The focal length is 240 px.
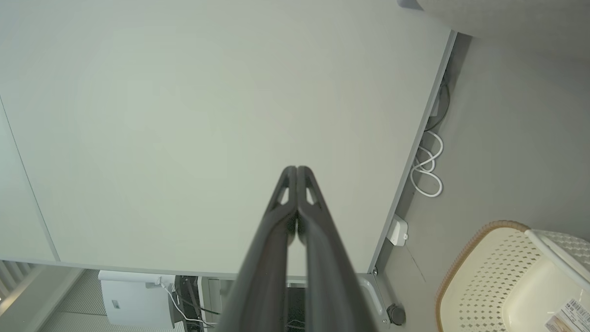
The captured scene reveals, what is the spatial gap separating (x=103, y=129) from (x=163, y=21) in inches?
13.09

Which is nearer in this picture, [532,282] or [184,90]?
[532,282]

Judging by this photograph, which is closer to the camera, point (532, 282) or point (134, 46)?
point (532, 282)

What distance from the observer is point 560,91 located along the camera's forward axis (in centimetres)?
39.6

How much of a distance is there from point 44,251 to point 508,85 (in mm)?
1483

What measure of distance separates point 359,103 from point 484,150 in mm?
323

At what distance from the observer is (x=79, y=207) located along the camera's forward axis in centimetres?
74.3

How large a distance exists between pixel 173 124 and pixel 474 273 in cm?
76.1

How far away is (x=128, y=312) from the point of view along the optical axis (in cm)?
111.3

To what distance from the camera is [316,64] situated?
1.944ft

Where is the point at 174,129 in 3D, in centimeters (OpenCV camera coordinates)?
(-32.7, -9.9, 64.8)

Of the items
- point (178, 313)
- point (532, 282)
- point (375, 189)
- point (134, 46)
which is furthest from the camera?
point (178, 313)

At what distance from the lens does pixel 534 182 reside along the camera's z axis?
436 millimetres

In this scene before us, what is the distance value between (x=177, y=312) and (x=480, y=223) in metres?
1.285

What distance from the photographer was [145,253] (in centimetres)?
84.4

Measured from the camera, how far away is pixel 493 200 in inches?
20.59

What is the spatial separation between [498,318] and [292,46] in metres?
0.742

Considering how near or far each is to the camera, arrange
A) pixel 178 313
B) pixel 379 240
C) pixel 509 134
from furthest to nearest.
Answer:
pixel 178 313, pixel 379 240, pixel 509 134

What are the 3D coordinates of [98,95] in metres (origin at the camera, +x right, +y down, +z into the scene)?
(-0.501, -0.178, 0.595)

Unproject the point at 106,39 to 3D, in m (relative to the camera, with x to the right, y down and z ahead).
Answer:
(-0.440, -0.294, 0.539)

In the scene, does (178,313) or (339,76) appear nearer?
(339,76)

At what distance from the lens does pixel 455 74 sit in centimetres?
66.1

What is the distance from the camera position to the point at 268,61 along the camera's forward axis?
583 mm
